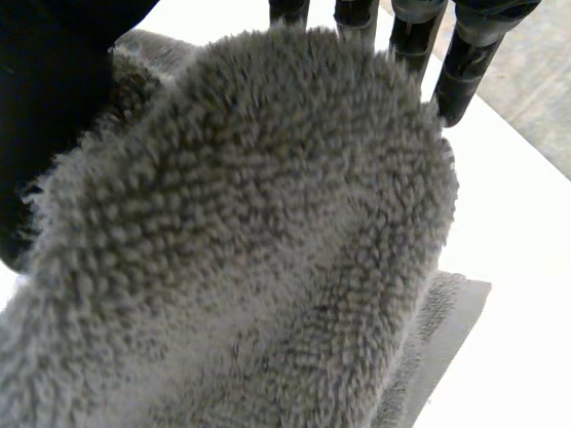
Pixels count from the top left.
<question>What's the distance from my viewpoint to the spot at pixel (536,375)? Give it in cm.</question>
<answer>34.2 centimetres, roughly.</answer>
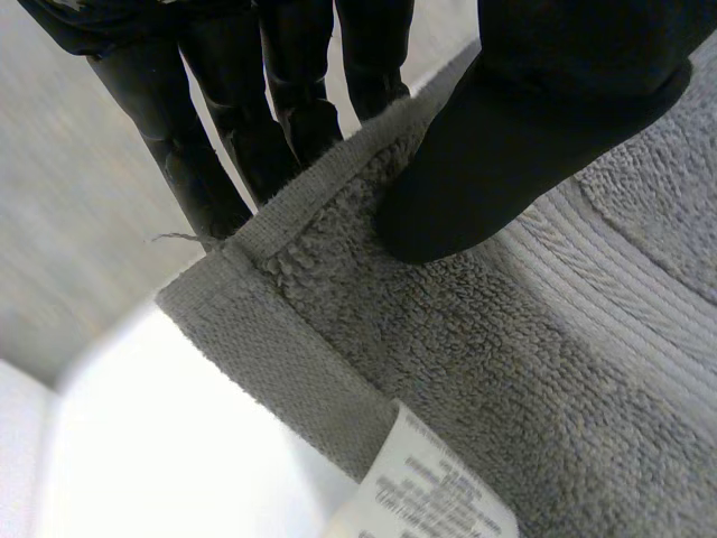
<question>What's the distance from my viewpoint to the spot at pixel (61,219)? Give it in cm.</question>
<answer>50.8 centimetres, roughly.</answer>
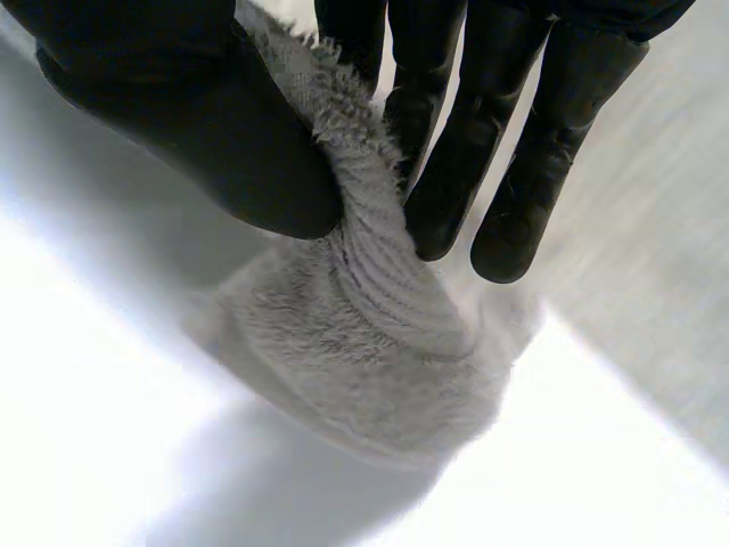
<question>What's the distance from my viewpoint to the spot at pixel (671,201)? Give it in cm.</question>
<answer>50.9 centimetres, roughly.</answer>
